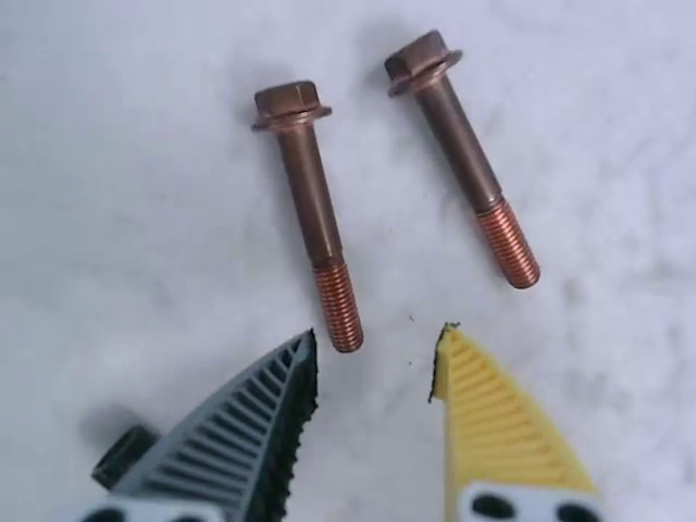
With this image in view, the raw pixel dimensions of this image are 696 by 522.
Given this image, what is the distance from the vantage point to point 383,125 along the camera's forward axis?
141 mm

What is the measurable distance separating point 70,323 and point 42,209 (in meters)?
0.033

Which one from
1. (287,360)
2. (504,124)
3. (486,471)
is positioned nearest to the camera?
(486,471)

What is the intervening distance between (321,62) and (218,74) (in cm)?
2.8

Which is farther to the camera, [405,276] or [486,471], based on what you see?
[405,276]

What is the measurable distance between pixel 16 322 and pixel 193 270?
0.053m

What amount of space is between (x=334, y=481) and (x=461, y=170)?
0.351 feet

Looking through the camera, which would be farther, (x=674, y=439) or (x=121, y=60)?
(x=674, y=439)

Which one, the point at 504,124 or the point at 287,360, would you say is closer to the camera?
the point at 287,360

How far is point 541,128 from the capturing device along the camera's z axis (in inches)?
5.69

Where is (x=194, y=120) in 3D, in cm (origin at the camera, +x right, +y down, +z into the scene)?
(-4.3, -3.9, 13.6)

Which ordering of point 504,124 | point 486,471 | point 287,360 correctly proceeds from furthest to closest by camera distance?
point 504,124, point 287,360, point 486,471

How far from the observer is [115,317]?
14.4cm

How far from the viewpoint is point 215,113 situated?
136mm

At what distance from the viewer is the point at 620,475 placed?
17.1 cm

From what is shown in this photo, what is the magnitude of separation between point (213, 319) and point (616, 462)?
144 mm

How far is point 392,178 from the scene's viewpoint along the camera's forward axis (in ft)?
0.471

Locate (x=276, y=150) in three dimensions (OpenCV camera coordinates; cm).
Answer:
(-2.0, -3.2, 13.9)

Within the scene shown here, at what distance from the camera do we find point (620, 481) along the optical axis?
171 millimetres

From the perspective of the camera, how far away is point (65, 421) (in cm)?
15.0

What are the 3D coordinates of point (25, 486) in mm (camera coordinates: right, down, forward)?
(-101, 70, 153)

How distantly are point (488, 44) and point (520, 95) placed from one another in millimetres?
17

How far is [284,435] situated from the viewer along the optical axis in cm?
9.8
